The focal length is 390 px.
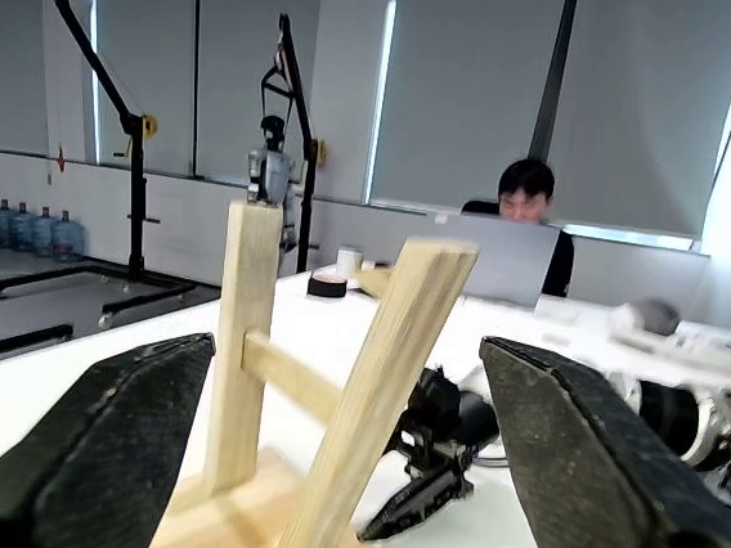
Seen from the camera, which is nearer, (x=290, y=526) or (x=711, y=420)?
(x=290, y=526)

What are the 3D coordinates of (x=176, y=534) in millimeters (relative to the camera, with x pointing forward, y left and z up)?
(240, 125, -172)

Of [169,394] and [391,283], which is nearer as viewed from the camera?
[169,394]

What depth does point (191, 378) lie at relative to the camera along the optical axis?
3.36 inches

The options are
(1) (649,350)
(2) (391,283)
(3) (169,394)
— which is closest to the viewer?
(3) (169,394)

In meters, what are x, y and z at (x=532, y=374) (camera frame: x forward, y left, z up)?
(0.074, -0.032, -0.020)

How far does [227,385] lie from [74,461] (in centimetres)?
23.4

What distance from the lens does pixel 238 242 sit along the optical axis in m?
0.25

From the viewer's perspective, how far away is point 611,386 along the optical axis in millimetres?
67

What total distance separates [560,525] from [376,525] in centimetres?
22.1

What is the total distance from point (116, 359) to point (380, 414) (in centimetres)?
14.7

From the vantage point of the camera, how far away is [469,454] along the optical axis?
0.28 metres

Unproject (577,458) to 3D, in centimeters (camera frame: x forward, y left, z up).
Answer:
(5.9, -3.3, -2.9)

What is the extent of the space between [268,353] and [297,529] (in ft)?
0.35

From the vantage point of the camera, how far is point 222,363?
10.48 inches

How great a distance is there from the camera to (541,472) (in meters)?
0.07

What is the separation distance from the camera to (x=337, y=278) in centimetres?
97.0

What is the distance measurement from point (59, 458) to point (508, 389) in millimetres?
78

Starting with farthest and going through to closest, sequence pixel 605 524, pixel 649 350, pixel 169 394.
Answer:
pixel 649 350
pixel 169 394
pixel 605 524

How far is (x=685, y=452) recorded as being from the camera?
0.30m

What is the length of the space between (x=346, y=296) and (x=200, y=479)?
0.67 m

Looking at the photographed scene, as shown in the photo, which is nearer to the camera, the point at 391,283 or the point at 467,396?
the point at 391,283

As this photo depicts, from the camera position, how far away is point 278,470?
31.2cm
